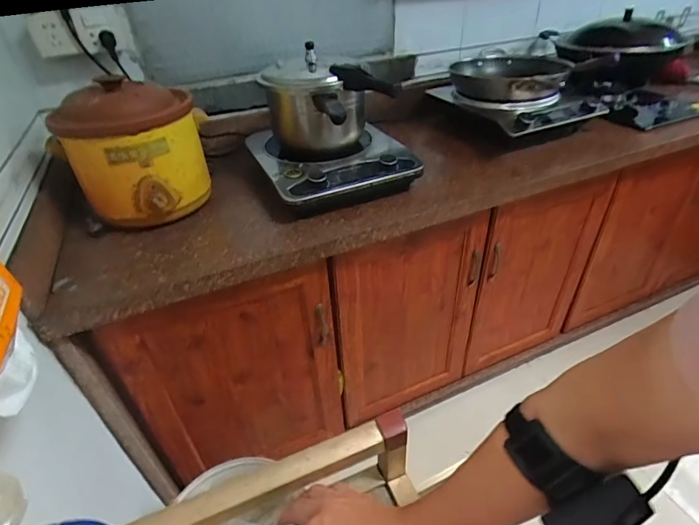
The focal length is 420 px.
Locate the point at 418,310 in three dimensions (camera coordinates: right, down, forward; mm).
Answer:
(181, 126, 1108)

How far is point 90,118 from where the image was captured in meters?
0.74

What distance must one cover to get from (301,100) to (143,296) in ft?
1.54

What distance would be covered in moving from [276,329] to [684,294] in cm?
170.9

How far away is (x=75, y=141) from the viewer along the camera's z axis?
705 mm

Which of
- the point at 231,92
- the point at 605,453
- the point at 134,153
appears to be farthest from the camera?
the point at 231,92

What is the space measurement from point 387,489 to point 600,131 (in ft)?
3.65

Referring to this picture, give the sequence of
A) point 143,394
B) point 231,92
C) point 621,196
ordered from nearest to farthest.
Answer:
point 143,394 → point 231,92 → point 621,196

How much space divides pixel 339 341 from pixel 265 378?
0.634 ft

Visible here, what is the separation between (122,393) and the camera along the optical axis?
0.81 meters

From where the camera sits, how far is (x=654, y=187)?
123.7 cm

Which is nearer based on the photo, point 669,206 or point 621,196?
point 621,196

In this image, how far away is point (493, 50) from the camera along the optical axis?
1408 millimetres

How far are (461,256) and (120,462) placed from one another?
86.0 cm

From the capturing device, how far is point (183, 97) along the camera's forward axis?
0.82 metres

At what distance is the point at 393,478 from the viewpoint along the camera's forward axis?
1.641 ft

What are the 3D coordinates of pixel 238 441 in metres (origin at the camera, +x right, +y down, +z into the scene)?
(-0.273, 0.441, 1.030)

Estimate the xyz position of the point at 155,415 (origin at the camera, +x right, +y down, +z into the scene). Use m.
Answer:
(-0.410, 0.324, 0.887)

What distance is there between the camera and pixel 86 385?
2.414 feet

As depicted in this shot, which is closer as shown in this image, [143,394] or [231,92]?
[143,394]

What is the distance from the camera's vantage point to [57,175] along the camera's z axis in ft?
2.73

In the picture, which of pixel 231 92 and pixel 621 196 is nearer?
pixel 231 92

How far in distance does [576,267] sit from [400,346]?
2.016ft
